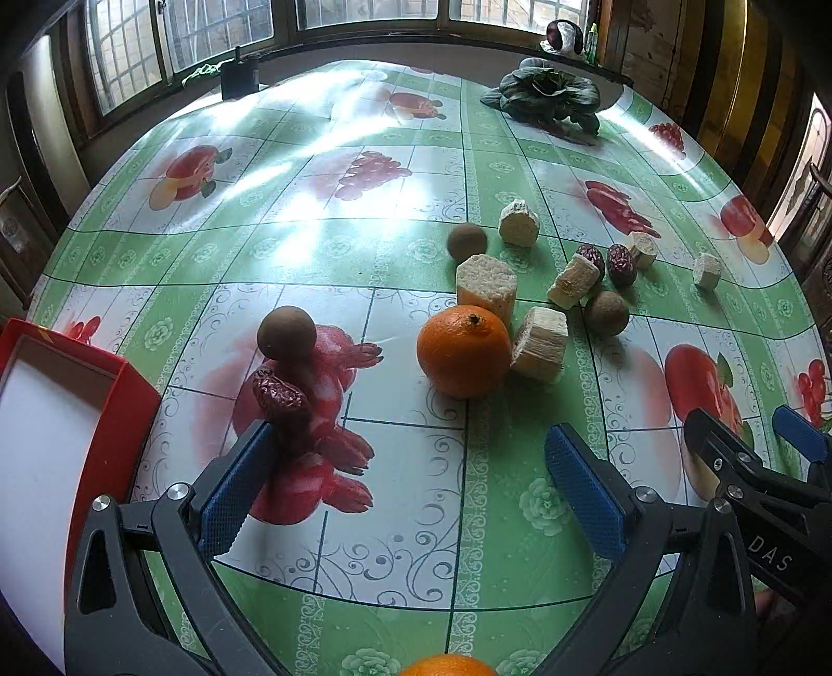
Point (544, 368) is 2 centimeters above the work surface.
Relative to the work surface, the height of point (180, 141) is 5 centimeters.
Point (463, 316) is 3 centimeters above the work surface.
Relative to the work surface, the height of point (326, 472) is 0 centimeters.
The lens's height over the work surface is 12 centimeters.
